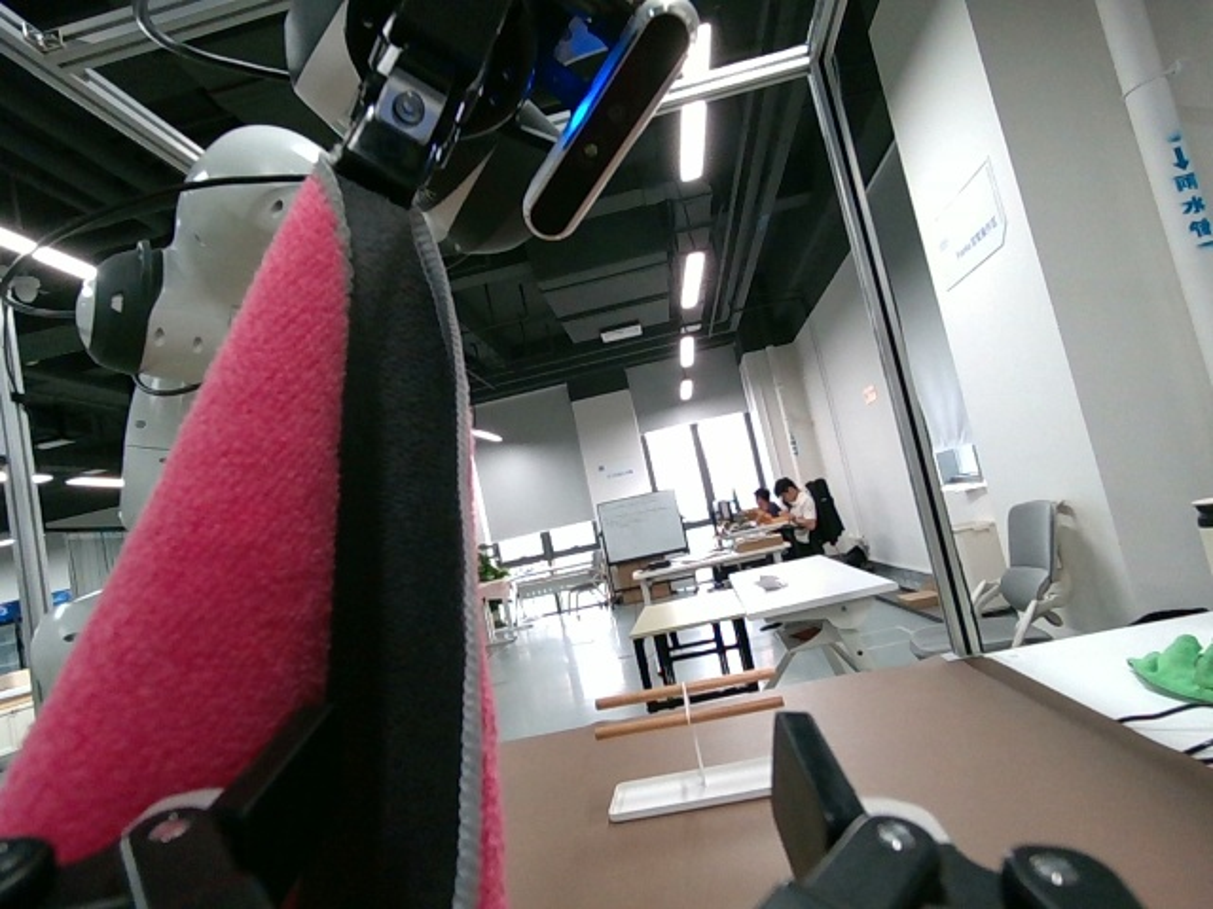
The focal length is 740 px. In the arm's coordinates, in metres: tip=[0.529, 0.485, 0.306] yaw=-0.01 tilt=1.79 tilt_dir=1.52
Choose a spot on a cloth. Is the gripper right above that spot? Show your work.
Cloth: at (268, 550)
Going straight down, the gripper lands: below the picture
Error right in the picture ≈ -0.048 m
Error up in the picture ≈ -0.023 m, ignoring height (the point only appears above the landing spot because of the viewpoint)
Picture right, in the arm's axes = (cos(yaw), sin(yaw)) = (cos(-0.01), sin(-0.01)) = (1.000, -0.010)
Picture up, in the arm's axes = (-sin(yaw), cos(yaw)) = (0.010, 1.000)
Move = error right × picture right + error up × picture up = -0.048 × (1.000, -0.010) + (-0.023) × (0.010, 1.000) = (-0.048, -0.023) m
New position = tip + move = (0.529, 0.485) + (-0.048, -0.023) = (0.481, 0.462) m
Distance to move = √((-0.048)² + (-0.023)²) = 0.053 m
Lined up (within 0.02 m)? 0.053 ≥ 0.02, so no
